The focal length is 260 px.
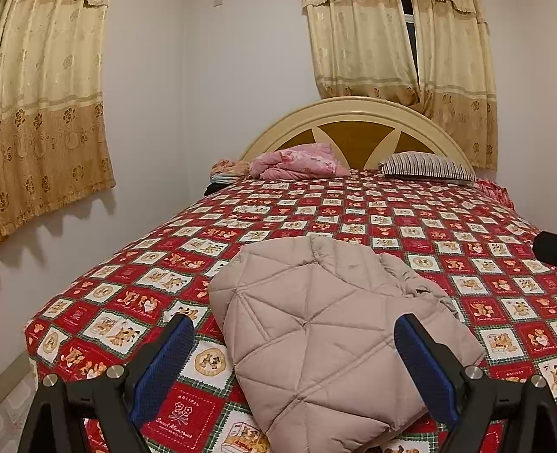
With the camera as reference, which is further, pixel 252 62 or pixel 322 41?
pixel 252 62

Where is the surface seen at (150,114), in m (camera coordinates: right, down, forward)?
(-0.976, -0.856, 1.691)

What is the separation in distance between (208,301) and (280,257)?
188 mm

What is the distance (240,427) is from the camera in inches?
8.89

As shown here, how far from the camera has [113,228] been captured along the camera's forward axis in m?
1.50

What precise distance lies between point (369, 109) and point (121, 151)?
1.71m

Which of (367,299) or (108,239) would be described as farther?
(108,239)

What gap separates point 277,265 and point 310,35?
75.84 inches

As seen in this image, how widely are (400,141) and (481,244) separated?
125.5 centimetres

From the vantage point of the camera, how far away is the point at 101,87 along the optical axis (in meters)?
1.14

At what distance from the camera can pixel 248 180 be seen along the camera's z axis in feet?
5.29

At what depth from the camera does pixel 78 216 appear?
47.28 inches

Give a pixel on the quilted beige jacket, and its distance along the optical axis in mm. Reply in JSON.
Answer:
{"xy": [323, 341], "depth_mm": 244}

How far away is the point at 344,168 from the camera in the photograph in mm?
1536

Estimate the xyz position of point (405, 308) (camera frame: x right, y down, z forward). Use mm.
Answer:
(143, 92, 261)

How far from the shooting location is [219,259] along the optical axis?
2.057 ft

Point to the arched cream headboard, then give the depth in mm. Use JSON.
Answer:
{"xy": [358, 117], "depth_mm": 1659}

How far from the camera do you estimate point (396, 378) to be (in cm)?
19.4

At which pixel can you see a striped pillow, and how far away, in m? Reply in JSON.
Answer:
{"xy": [426, 165], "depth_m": 1.340}

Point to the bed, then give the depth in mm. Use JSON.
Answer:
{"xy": [439, 220], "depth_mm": 783}

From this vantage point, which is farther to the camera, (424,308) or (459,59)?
(459,59)
